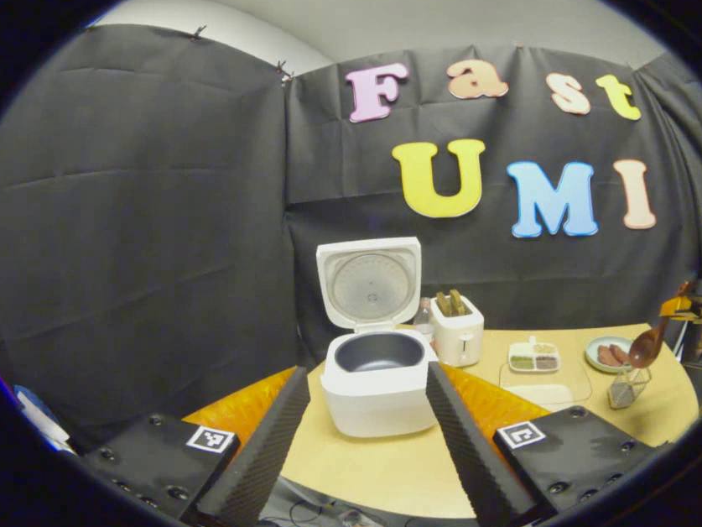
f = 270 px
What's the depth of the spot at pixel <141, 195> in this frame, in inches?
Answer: ~24.4 inches.
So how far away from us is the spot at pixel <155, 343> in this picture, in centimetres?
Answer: ~64.2 centimetres.
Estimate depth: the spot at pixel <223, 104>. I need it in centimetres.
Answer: ~86.3 centimetres.
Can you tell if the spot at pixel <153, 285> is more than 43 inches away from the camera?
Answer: No.
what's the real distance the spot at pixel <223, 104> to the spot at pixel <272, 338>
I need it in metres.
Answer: ~1.189 metres.
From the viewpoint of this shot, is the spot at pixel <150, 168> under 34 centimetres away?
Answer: No.
